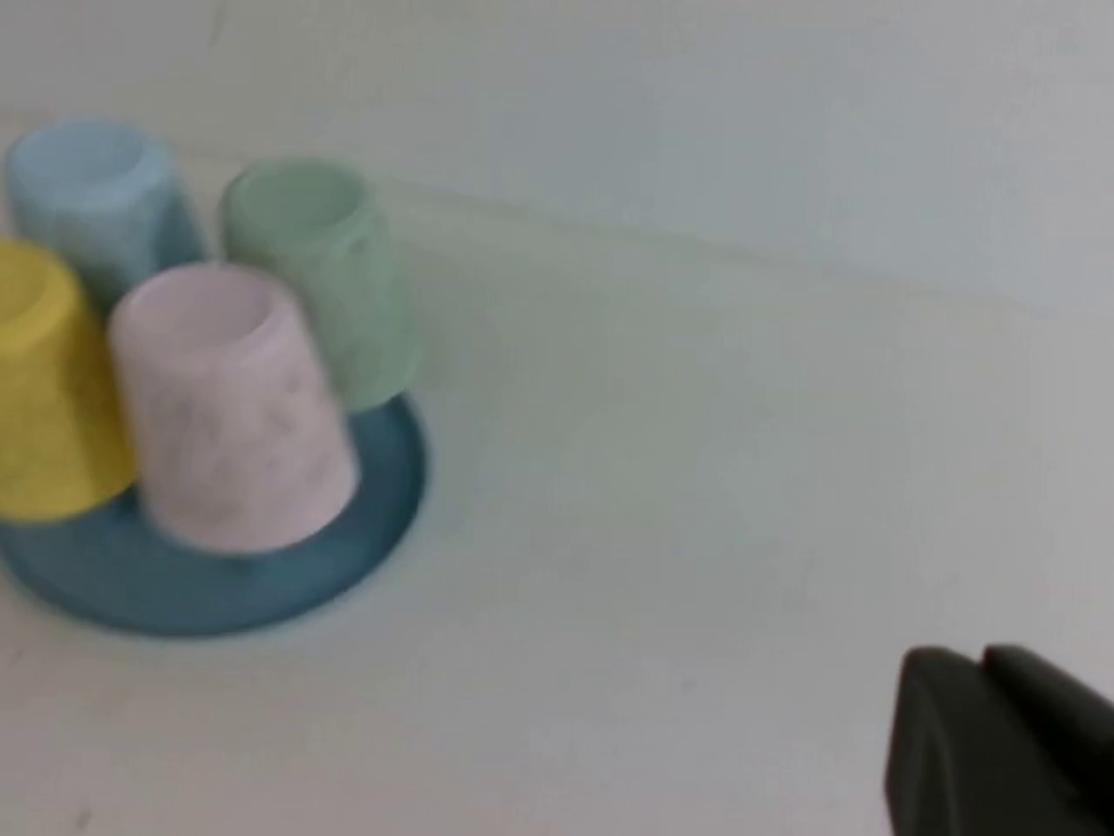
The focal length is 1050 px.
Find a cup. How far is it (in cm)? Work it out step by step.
Pixel: (246, 451)
Endpoints: (195, 265), (266, 549)
Span in pixels = √((266 − 195)² + (549 − 265)²) = 293 px
Actual span ≈ 10.0 cm
Depth = focal length × actual span / span in pixels = 1050 × 10.0 / 293 = 35.8 cm
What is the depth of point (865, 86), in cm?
53.5
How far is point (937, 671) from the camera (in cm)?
10.8
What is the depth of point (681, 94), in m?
0.558
